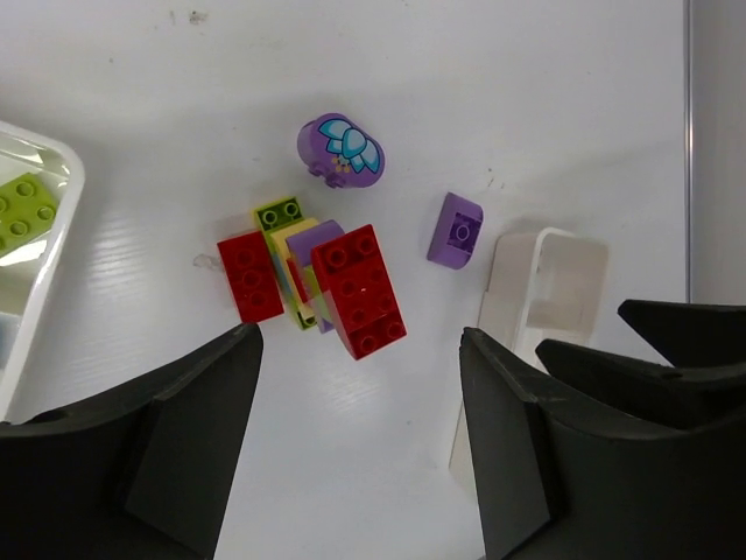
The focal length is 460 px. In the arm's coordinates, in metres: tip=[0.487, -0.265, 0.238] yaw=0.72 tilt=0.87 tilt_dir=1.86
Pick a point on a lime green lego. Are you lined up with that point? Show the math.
Lime green lego: at (27, 203)
Going straight down, the gripper lands at: (242, 278)
Offset right in the image ~ -0.124 m
Offset up in the image ~ 0.049 m
Image right, in the arm's axes = (cos(yaw), sin(yaw)) = (cos(0.72), sin(0.72)) = (0.752, 0.659)
Image up, in the arm's axes = (-sin(yaw), cos(yaw)) = (-0.659, 0.752)
Move = offset right * image right + offset up * image up = -0.124 * (0.752, 0.659) + 0.049 * (-0.659, 0.752) = (-0.126, -0.045) m
New position = tip + move = (0.487, -0.265) + (-0.126, -0.045) = (0.361, -0.310) m
Length of the move = sqrt((-0.126)**2 + (-0.045)**2) = 0.134 m
Lined up (within 0.02 m)? 0.134 >= 0.02, so no
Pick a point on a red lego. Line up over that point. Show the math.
Red lego: at (245, 253)
Going straight down, the gripper lands at: (242, 278)
Offset right in the image ~ 0.002 m
Offset up in the image ~ 0.018 m
Image right, in the arm's axes = (cos(yaw), sin(yaw)) = (cos(0.72), sin(0.72)) = (0.752, 0.659)
Image up, in the arm's axes = (-sin(yaw), cos(yaw)) = (-0.659, 0.752)
Move = offset right * image right + offset up * image up = 0.002 * (0.752, 0.659) + 0.018 * (-0.659, 0.752) = (-0.010, 0.015) m
New position = tip + move = (0.487, -0.265) + (-0.010, 0.015) = (0.477, -0.250) m
Length of the move = sqrt((-0.010)**2 + 0.015**2) = 0.018 m
Already lined up (within 0.02 m)? 0.018 < 0.02, so yes
